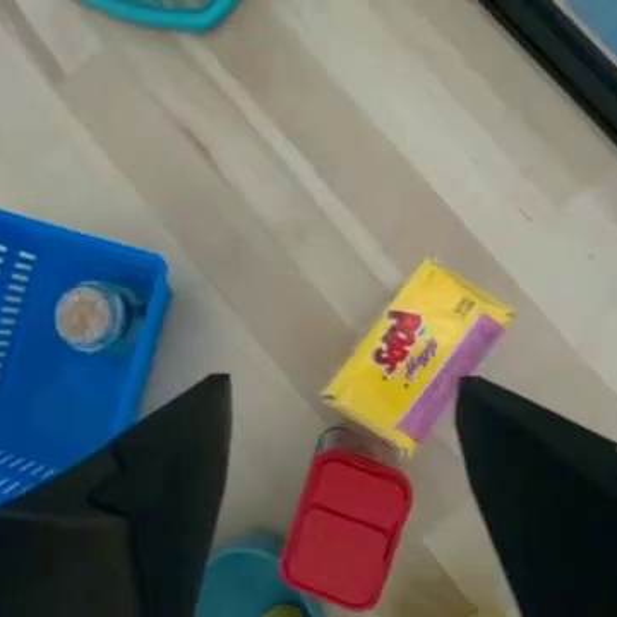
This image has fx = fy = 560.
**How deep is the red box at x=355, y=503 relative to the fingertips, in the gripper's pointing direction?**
around 0.108 metres

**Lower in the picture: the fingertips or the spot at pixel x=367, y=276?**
the fingertips

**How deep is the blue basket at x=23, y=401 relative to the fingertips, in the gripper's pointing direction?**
around 0.210 metres

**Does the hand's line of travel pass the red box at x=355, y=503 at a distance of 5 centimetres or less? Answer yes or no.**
no

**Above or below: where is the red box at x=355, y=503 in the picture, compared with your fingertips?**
below

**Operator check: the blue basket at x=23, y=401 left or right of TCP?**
left

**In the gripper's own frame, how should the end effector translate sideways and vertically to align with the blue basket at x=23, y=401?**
0.184 metres to the left; 0.124 metres down

